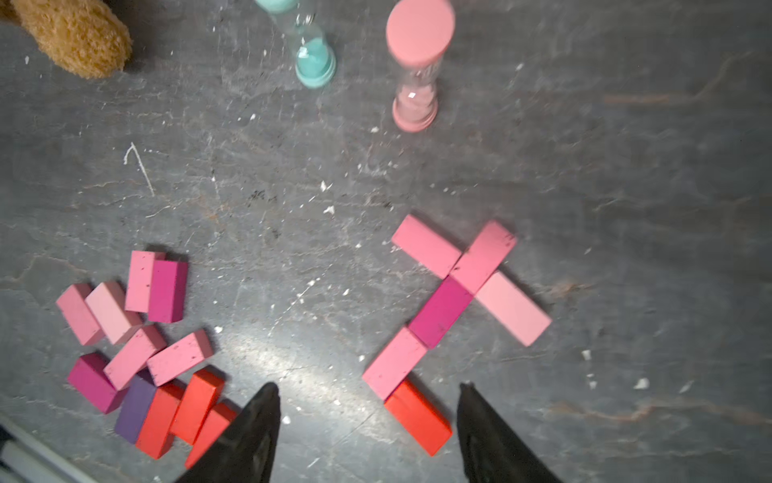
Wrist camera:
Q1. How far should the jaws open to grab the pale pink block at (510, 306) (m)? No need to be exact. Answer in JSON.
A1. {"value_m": 0.03}

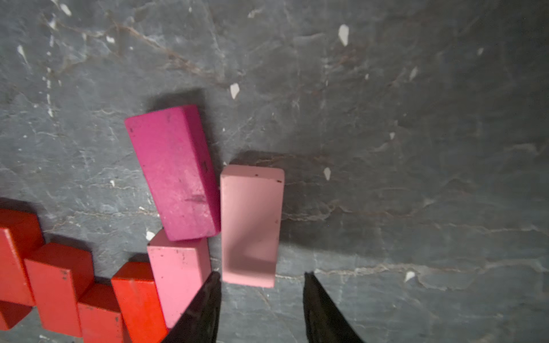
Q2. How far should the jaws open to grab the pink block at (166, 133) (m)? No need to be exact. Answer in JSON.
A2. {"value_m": 0.03}

